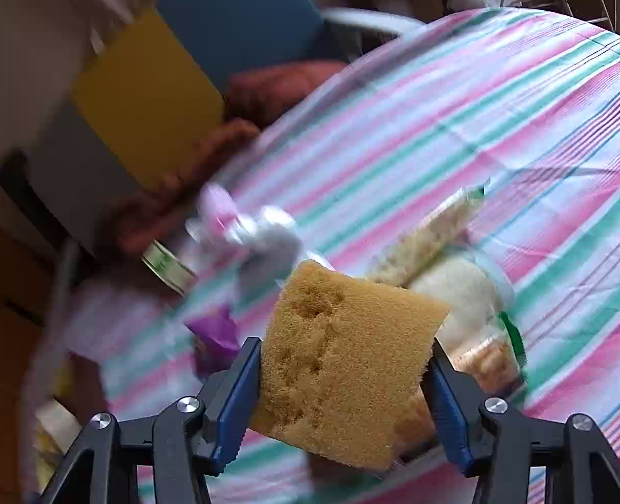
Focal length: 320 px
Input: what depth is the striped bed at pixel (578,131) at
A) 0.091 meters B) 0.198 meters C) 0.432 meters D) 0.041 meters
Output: B
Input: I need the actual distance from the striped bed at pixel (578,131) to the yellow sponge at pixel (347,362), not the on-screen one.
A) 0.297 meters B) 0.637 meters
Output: A
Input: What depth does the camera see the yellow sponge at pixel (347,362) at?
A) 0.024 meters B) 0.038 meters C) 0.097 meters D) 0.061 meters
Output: C
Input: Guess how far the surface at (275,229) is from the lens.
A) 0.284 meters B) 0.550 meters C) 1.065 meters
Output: A
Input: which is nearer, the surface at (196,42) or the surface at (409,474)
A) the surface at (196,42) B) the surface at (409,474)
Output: B
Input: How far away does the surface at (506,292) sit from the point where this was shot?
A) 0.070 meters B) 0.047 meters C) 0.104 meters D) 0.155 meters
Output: D
